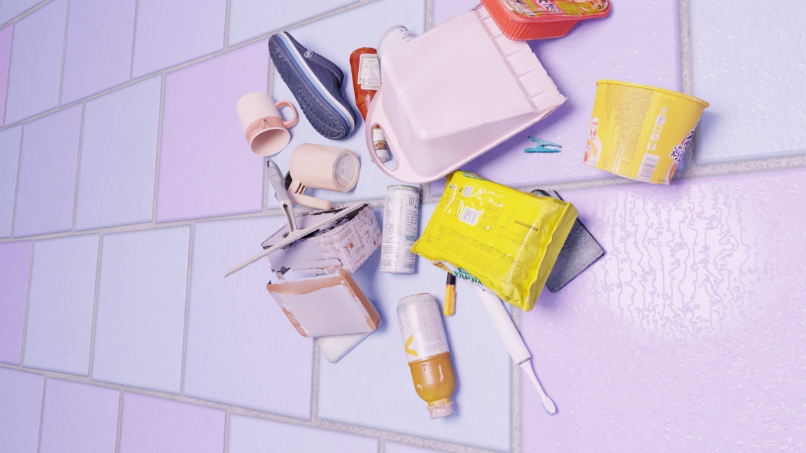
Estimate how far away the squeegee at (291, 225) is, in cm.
100.4
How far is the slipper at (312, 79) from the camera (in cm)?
109.9
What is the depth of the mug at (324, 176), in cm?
105.8
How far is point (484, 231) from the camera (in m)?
0.793
